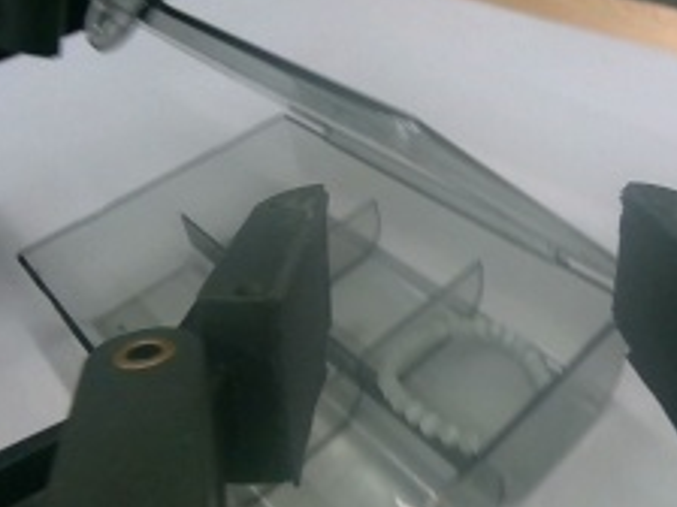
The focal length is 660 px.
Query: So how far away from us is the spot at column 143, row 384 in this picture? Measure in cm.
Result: 6.9
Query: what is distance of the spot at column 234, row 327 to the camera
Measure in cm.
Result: 7.6
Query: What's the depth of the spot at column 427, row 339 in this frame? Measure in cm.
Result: 23.1
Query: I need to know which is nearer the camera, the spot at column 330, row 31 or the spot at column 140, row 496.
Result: spot at column 140, row 496
